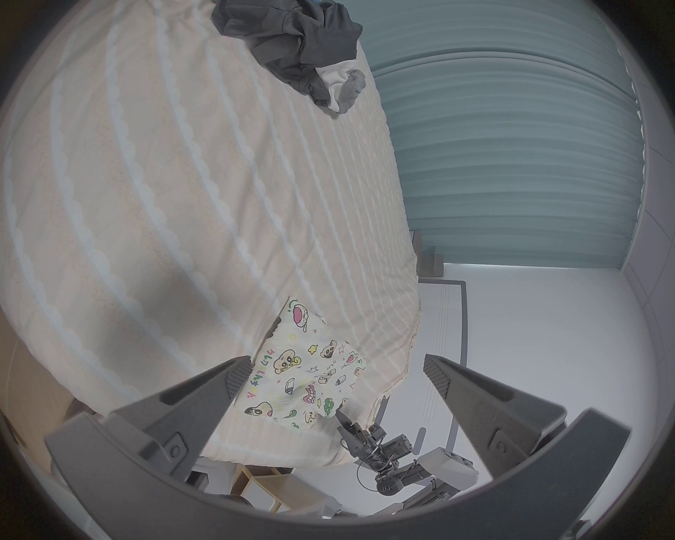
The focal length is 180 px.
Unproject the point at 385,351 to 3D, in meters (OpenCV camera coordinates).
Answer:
(0.204, 0.341, 0.720)

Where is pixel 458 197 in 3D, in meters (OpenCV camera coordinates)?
(0.990, -0.593, 1.258)

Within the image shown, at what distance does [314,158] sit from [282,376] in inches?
17.08

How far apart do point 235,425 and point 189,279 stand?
0.237 m

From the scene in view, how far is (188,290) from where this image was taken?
178 mm

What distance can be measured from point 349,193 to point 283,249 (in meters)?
0.301

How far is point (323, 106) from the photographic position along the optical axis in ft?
1.256

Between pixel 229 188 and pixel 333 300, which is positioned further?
pixel 333 300

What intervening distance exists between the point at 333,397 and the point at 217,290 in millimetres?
365

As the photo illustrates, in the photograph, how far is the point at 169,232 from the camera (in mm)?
157

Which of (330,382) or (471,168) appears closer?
(330,382)

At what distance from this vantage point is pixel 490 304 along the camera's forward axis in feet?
3.809

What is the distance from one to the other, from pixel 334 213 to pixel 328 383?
40.9 centimetres

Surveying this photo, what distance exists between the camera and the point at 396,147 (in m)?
1.225

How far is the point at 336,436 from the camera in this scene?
1.563 feet

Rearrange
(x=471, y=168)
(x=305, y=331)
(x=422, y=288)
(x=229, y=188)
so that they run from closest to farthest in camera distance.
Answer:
(x=229, y=188) → (x=305, y=331) → (x=471, y=168) → (x=422, y=288)

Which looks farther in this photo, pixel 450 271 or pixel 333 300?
pixel 450 271

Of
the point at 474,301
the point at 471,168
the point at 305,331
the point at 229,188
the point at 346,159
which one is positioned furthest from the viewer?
the point at 474,301

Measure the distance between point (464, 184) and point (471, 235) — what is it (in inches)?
19.89

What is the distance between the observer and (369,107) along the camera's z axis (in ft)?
2.169

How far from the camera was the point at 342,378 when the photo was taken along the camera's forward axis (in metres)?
0.423

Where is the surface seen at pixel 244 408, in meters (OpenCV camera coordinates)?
(-0.136, 0.203, 0.211)

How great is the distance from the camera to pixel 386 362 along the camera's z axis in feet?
2.378
